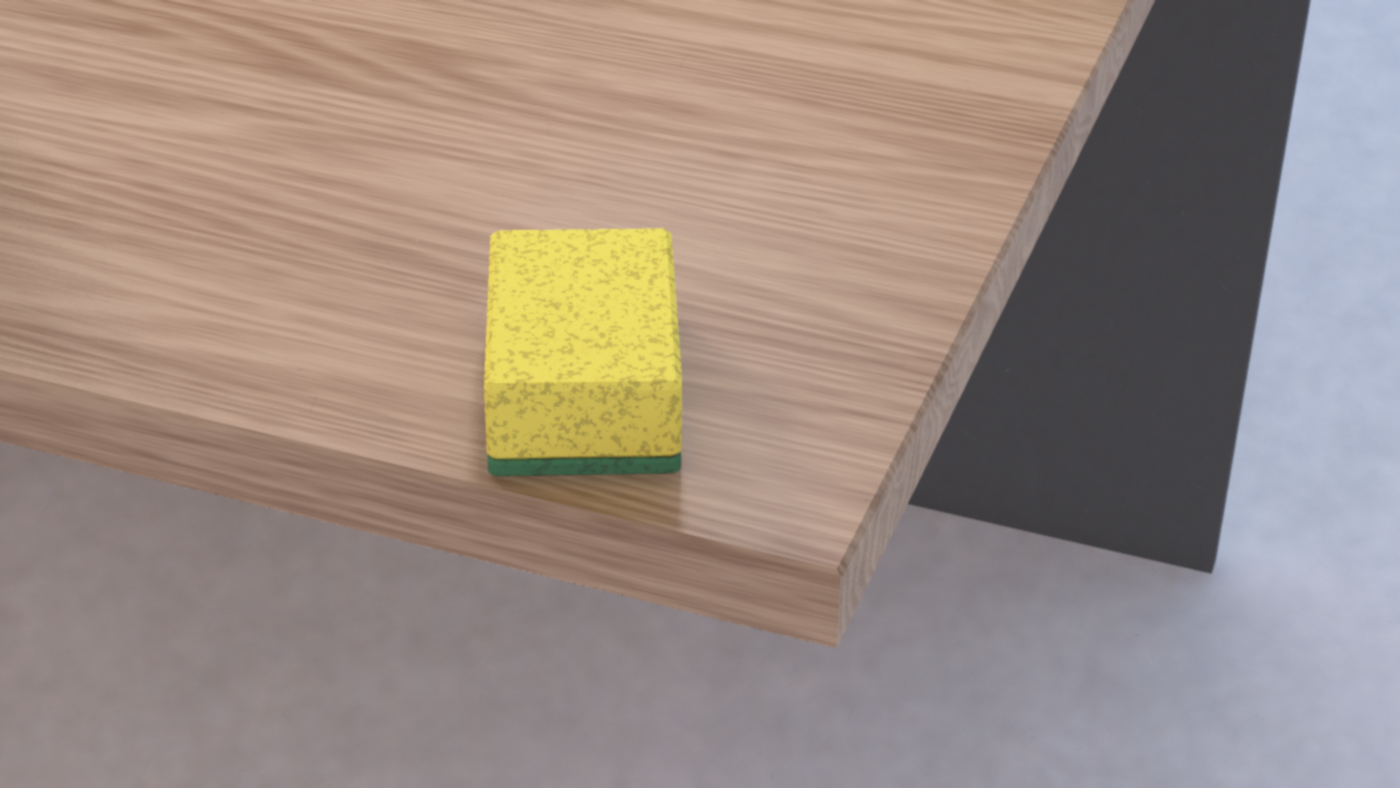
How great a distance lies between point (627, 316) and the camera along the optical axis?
0.785 m

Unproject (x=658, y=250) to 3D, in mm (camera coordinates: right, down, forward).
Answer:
(-13, -46, 817)

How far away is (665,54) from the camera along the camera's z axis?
3.284 feet

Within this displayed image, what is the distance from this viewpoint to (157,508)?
6.993ft

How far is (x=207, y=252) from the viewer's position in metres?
0.876

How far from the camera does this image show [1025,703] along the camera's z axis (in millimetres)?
1948

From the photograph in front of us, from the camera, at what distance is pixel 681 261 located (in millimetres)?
875

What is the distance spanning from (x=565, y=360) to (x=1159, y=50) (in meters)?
1.166

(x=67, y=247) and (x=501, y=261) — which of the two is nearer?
(x=501, y=261)

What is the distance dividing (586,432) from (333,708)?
121.5 centimetres

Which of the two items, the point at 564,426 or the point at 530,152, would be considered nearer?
the point at 564,426

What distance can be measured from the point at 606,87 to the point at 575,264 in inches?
7.31

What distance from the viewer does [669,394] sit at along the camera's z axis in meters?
0.757

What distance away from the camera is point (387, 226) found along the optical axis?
0.891 metres

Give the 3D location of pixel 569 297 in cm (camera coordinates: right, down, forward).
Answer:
(-4.1, -3.0, 79.3)

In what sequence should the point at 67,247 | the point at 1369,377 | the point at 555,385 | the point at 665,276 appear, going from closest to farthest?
the point at 555,385
the point at 665,276
the point at 67,247
the point at 1369,377

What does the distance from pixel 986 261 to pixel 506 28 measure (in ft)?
0.810
